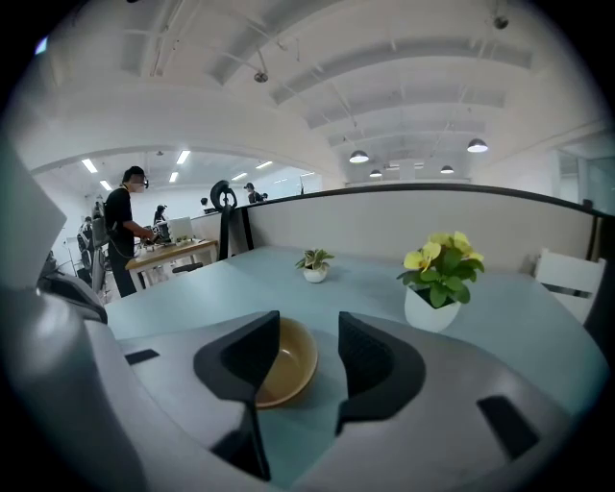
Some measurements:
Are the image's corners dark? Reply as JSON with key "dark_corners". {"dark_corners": true}
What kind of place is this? It is a large, bright indoor workspace with white walls and a high white ceiling.
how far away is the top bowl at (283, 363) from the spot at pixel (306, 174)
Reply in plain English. About 536 cm apart.
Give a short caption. Gripper reaching toward a bowl near potted plants
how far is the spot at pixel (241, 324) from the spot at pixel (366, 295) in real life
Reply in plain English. The distance is about 29 cm.
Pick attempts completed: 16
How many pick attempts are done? 16 pick attempts have been completed.
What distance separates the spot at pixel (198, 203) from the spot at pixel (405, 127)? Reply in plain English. Just about 670 cm.
